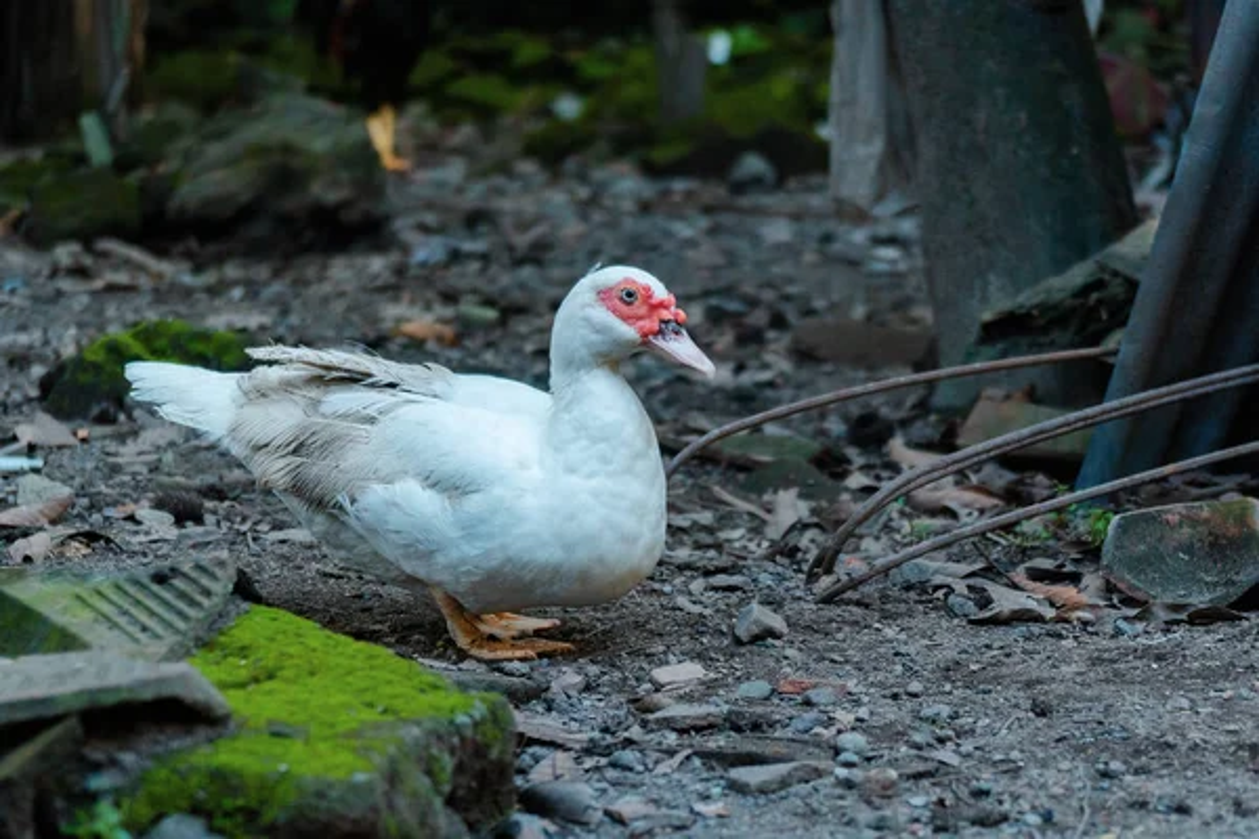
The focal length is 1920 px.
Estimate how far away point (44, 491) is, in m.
5.30
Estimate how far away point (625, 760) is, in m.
3.61
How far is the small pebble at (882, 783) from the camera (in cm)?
343.8
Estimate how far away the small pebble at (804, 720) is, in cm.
382.4
